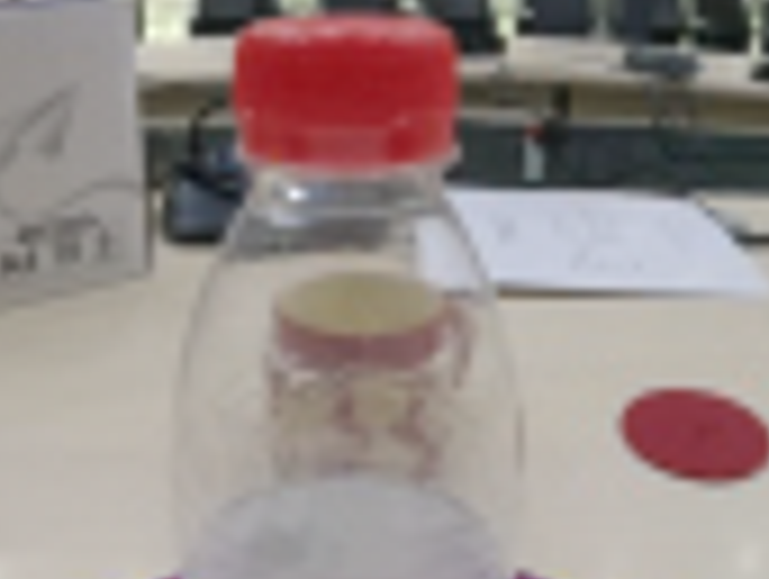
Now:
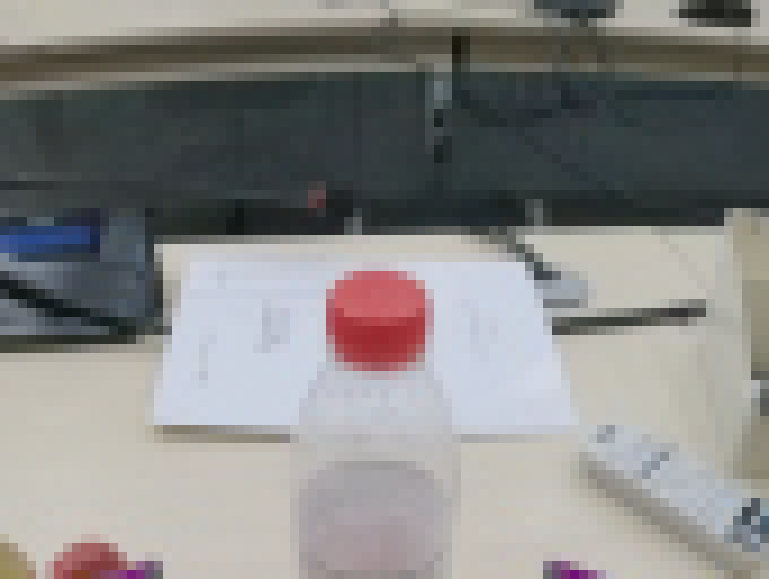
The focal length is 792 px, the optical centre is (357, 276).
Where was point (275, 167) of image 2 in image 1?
hidden
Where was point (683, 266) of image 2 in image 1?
out of view
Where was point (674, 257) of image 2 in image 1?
out of view
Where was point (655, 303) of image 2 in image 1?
out of view
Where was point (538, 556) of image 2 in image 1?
out of view
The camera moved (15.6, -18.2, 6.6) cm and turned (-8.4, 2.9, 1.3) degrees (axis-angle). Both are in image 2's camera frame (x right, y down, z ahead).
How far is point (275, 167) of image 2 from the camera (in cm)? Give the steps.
Match in image 1: hidden, so can't triangulate
Depth by eye ≈ 211.9 cm
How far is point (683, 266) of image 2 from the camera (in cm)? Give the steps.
Match in image 1: out of view, so can't triangulate
Depth by eye ≈ 72.0 cm
